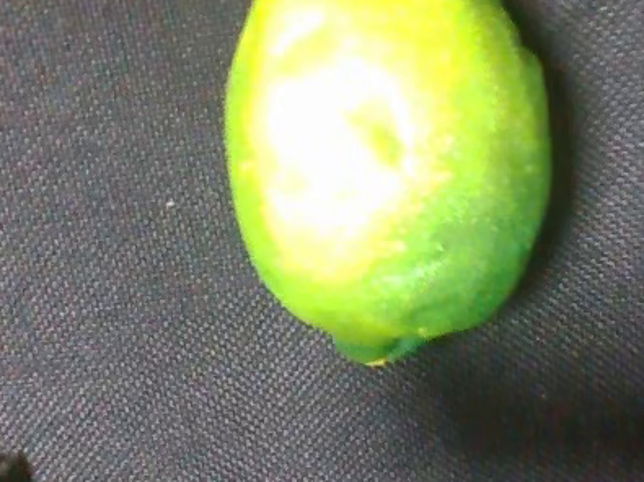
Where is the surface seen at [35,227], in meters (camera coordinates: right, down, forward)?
(-0.068, -0.003, 0.244)

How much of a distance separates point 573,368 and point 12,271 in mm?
137

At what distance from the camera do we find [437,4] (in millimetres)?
174

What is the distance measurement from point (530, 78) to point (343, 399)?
96 millimetres

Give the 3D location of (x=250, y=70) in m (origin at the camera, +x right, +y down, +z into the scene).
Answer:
(-0.013, -0.031, 0.185)

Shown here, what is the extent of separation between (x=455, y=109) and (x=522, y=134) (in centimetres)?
1.6

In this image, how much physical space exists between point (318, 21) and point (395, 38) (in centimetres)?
1.4

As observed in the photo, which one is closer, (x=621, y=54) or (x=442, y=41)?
(x=442, y=41)

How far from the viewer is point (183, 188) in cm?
23.8

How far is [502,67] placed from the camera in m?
0.177

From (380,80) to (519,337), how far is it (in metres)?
0.088

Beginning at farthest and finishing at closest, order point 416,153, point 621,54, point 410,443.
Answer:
point 410,443 → point 621,54 → point 416,153

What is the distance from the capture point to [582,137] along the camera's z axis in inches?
8.80

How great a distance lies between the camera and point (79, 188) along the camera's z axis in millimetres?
241

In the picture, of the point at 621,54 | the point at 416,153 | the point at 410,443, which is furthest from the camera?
the point at 410,443

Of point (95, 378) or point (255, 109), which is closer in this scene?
point (255, 109)

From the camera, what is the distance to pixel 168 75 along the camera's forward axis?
23.3 cm

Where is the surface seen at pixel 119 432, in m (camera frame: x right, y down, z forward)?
(-0.050, 0.048, 0.250)

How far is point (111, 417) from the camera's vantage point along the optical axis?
0.820 feet

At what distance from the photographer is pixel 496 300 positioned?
0.189m

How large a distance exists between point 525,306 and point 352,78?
8.5 centimetres

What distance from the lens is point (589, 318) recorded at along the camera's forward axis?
0.231 meters

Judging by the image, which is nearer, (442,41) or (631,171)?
(442,41)
